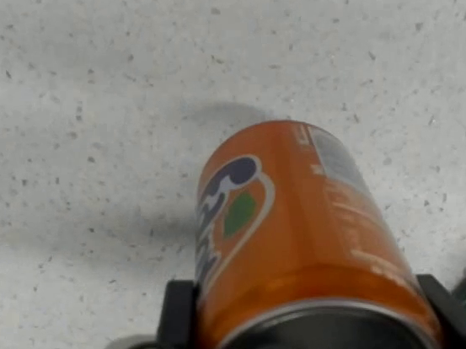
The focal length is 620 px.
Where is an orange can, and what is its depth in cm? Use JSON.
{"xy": [318, 325], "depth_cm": 12.6}
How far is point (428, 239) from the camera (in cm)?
24.7
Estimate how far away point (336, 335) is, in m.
0.13
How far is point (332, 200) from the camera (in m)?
0.15
